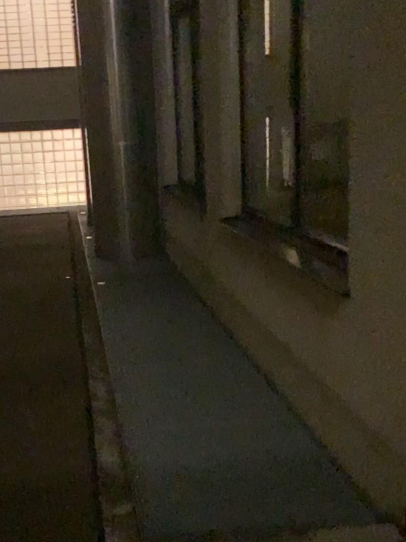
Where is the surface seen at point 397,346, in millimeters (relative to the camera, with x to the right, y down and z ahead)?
(688, 269, 2810)

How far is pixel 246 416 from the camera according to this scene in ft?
13.4

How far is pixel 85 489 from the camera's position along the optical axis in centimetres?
331

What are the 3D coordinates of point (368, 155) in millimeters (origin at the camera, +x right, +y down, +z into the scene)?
(617, -431, 2987)

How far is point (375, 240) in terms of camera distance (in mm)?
2971

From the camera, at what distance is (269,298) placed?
14.7ft

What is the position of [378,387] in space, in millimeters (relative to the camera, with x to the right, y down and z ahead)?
(667, 441, 2995)

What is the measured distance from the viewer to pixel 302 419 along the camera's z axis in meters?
3.97

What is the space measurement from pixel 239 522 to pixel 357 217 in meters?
1.27

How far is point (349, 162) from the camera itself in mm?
3165

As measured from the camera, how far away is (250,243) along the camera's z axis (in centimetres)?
490

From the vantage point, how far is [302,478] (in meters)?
3.35

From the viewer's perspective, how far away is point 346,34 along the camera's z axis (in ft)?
14.7
